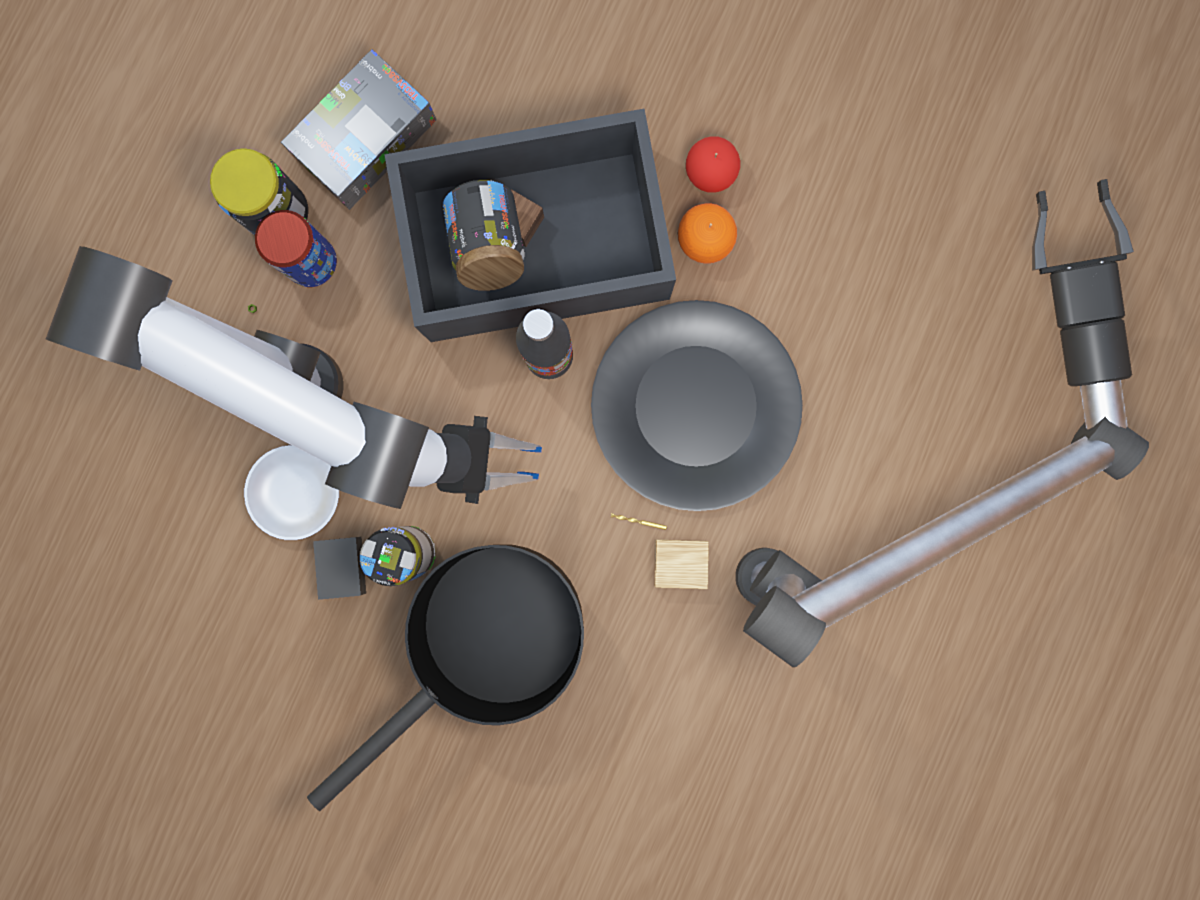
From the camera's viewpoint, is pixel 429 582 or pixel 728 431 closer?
pixel 429 582

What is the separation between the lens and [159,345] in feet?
2.976

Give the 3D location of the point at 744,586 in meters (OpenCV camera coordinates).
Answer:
(0.172, 0.162, 1.321)

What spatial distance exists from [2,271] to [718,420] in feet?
2.969

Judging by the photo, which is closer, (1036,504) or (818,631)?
(818,631)

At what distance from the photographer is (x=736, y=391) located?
1364 mm

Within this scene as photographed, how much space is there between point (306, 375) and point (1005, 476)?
2.759 feet

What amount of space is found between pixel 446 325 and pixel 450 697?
1.409 feet

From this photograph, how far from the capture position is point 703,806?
1342 mm

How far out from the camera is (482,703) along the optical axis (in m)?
1.325

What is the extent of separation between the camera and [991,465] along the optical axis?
4.471ft

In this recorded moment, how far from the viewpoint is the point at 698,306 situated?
53.51 inches

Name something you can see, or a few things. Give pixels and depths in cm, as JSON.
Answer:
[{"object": "pot", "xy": [481, 647], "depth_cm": 134.9}, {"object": "block", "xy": [339, 568], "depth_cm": 132.5}]

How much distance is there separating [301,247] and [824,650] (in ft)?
2.550

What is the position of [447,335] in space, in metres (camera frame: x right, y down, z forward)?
(-0.184, -0.138, 1.345)

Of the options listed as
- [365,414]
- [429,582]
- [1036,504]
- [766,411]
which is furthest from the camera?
[766,411]

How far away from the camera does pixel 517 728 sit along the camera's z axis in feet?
4.420

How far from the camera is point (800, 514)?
1.360 meters
